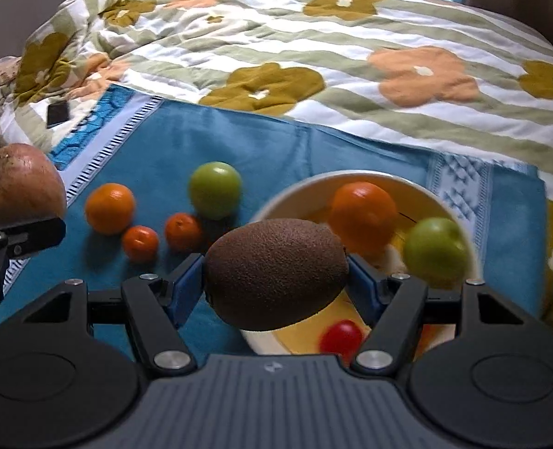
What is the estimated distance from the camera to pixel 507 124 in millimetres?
612

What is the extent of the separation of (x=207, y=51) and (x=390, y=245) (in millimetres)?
893

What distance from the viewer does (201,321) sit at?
11.49 inches

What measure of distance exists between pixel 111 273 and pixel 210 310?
122 millimetres

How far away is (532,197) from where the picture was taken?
0.987 feet

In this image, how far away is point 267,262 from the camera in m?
0.126

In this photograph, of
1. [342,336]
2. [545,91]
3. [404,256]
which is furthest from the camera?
[545,91]

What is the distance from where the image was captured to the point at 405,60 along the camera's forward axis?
770 millimetres

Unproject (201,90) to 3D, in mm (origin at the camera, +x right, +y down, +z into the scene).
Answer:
(-198, -352, 849)

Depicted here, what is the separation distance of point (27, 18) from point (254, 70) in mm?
1080

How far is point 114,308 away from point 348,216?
216mm

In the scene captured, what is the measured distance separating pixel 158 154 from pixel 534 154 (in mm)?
697

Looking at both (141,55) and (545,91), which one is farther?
(141,55)

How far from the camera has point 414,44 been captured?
0.810m

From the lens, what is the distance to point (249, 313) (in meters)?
0.127

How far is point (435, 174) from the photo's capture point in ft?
1.141

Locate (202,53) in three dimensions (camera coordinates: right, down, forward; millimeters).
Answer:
(-226, -516, 942)

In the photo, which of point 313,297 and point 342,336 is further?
point 342,336

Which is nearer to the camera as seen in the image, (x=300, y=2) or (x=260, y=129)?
(x=260, y=129)

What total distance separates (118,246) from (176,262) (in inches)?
3.03

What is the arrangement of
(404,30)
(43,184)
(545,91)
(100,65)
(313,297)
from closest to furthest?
(313,297), (43,184), (545,91), (404,30), (100,65)

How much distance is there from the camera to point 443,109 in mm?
677

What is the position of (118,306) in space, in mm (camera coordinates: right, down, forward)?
(-44, 24, 88)
